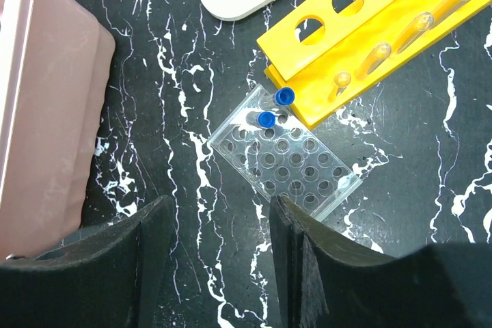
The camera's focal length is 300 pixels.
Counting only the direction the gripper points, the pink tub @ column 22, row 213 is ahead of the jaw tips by 5.2 cm.
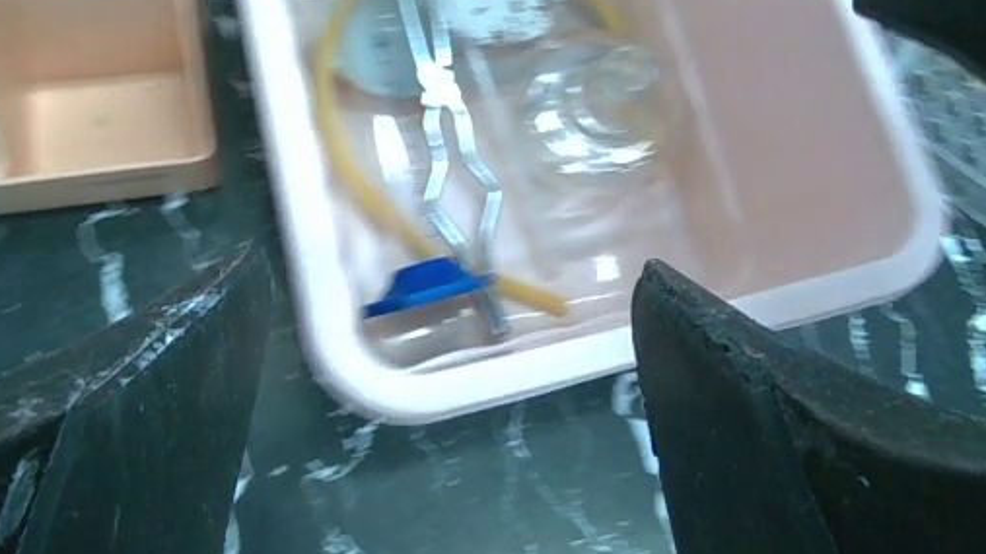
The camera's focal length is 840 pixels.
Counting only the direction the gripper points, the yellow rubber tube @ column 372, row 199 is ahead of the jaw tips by 15.8 cm.
